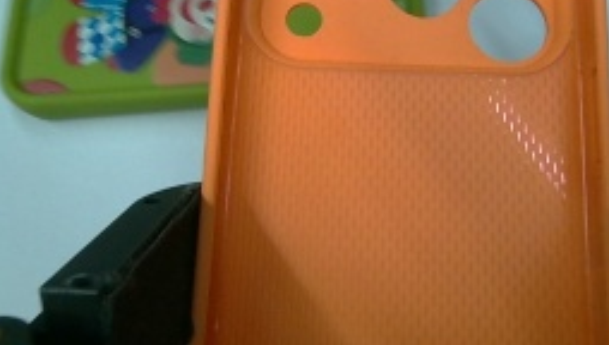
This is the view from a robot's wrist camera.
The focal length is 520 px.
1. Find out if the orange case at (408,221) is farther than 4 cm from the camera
yes
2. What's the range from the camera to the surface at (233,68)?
9.2 cm
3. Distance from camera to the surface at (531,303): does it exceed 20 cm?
no
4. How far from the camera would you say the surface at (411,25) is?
9.4 cm
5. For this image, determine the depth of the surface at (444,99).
9.1 cm
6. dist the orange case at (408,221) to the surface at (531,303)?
2.4 cm
